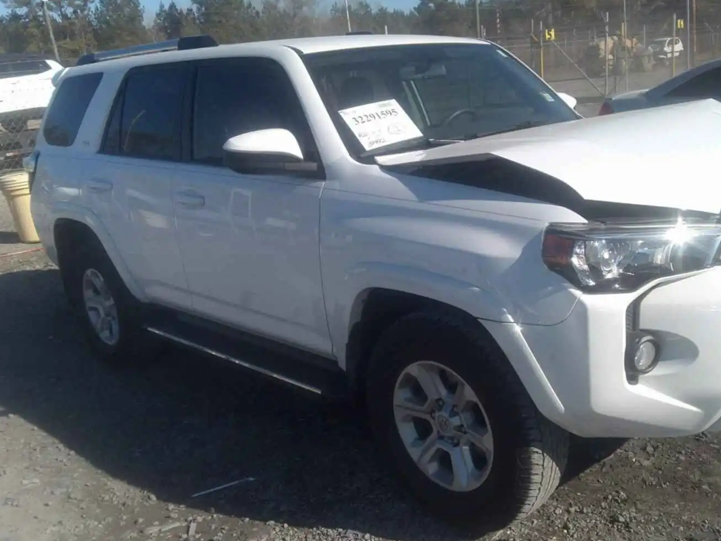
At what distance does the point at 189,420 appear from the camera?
4862 mm

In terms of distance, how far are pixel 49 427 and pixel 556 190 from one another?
11.4 feet

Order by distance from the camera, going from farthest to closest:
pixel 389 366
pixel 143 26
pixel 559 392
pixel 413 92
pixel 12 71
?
pixel 143 26 → pixel 12 71 → pixel 413 92 → pixel 389 366 → pixel 559 392

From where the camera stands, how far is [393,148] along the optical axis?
150 inches

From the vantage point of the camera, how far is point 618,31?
99.4ft

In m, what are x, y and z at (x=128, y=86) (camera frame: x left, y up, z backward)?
(1.42, 1.13, -5.27)

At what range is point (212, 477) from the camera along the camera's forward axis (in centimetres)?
418

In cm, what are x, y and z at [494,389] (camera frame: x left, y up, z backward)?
(-49, -44, -306)

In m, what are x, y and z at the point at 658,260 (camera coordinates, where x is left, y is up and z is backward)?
(-1.02, 0.03, -2.82)

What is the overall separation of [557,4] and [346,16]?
1263 cm

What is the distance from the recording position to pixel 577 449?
3.95 m

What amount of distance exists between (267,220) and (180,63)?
1385mm

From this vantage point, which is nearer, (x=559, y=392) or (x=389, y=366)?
(x=559, y=392)

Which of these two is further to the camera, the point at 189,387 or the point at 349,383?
the point at 189,387

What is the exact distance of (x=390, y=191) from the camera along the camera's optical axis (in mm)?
3423

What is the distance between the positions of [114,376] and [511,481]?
3420mm

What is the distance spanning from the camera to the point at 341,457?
419cm

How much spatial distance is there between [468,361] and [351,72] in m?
1.72

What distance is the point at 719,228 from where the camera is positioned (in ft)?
9.38

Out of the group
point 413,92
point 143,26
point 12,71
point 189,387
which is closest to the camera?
point 413,92

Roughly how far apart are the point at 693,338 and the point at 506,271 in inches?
26.5

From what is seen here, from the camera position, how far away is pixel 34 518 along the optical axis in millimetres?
4028

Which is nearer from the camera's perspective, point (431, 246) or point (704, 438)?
point (431, 246)
